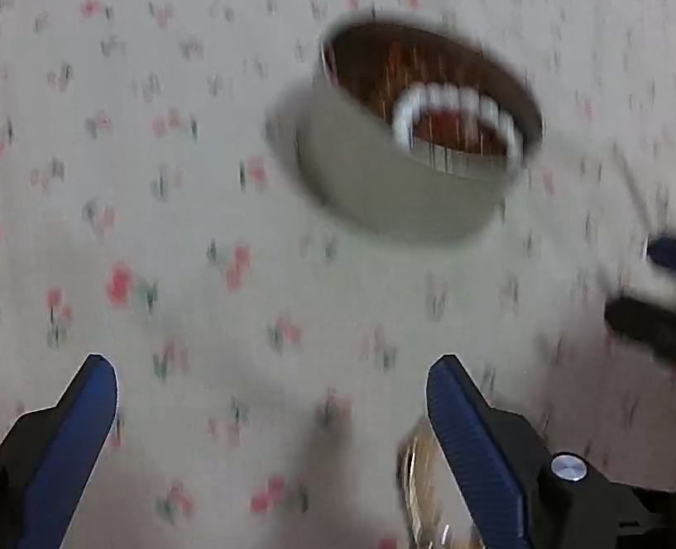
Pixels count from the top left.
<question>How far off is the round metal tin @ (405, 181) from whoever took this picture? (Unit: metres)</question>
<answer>About 0.174 metres.</answer>
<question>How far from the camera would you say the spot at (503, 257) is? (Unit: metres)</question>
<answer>Approximately 0.209 metres.</answer>
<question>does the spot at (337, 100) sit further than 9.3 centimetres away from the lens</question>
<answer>yep</answer>
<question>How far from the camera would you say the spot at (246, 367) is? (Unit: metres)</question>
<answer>Maybe 0.166 metres.</answer>
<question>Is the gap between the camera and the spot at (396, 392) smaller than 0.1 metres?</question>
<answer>nope</answer>
